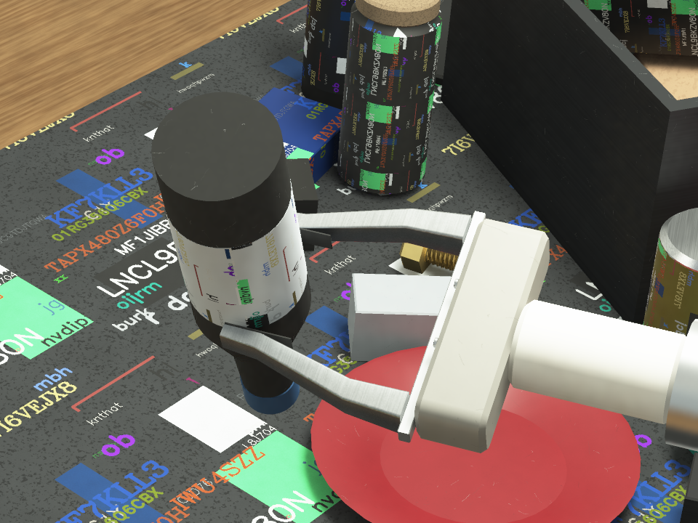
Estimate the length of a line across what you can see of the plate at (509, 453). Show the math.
True size ~ 19.9 cm
Edge pixels: (313, 453), (639, 453)
Size in the image = 639 - 313 = 326 px
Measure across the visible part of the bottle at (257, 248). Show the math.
True size ~ 5.9 cm
Edge pixels: (181, 269), (300, 238)
Size in the image = sqrt((300 - 181)**2 + (269 - 238)**2) = 123 px
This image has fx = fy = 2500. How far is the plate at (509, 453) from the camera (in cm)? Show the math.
Depth = focal length * true size / size in the image = 2500 * 19.9 / 326 = 152.6 cm
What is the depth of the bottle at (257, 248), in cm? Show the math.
Depth = focal length * true size / size in the image = 2500 * 5.9 / 123 = 119.9 cm
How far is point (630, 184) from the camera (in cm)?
161.8
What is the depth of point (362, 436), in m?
1.525
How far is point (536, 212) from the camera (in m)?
1.753
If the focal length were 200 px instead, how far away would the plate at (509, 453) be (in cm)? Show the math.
Depth = focal length * true size / size in the image = 200 * 19.9 / 326 = 12.2 cm
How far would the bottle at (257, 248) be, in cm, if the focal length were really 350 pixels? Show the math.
Depth = focal length * true size / size in the image = 350 * 5.9 / 123 = 16.8 cm
